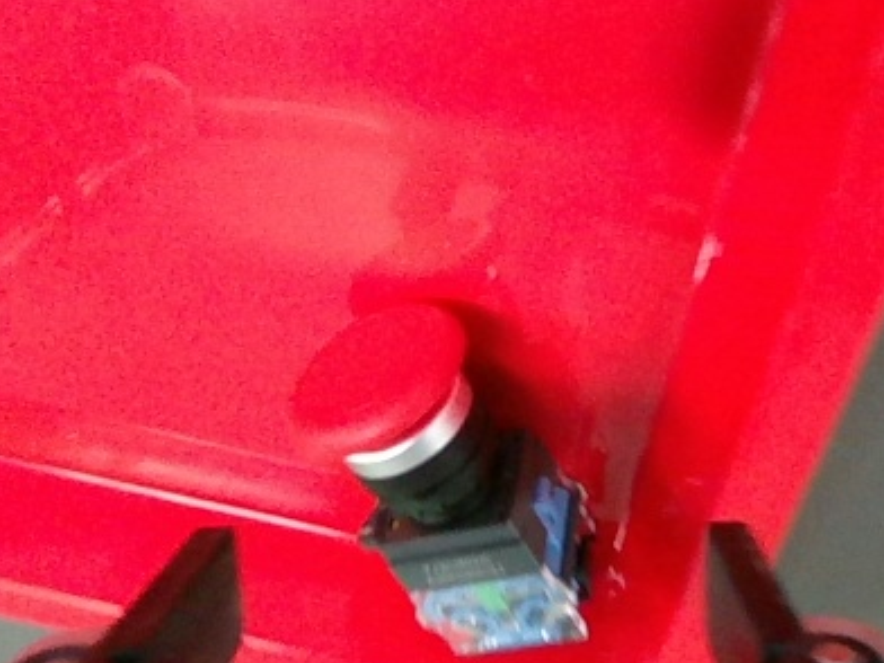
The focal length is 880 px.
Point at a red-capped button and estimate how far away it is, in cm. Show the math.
Pixel: (375, 384)
Endpoints: (315, 445), (446, 314)
Apparent size = √((446 − 315)² + (445 − 314)²) = 185 px
True size ≈ 3.5 cm
Distance from the camera = focal length × true size / apparent size = 880 × 3.5 / 185 = 16.6 cm
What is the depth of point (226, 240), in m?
0.181
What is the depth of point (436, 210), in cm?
17.0
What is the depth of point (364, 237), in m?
0.176
